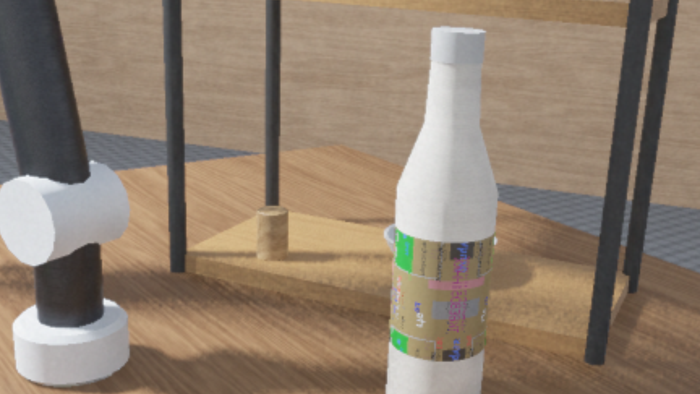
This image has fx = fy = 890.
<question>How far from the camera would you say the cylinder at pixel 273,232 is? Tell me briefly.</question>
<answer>Looks like 740 millimetres.</answer>
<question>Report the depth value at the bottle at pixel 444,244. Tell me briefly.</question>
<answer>The camera is 503 millimetres from the bottle at pixel 444,244.</answer>
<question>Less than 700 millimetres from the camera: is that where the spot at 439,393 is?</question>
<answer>yes</answer>
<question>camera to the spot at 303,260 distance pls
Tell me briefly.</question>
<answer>I'd say 753 millimetres.</answer>
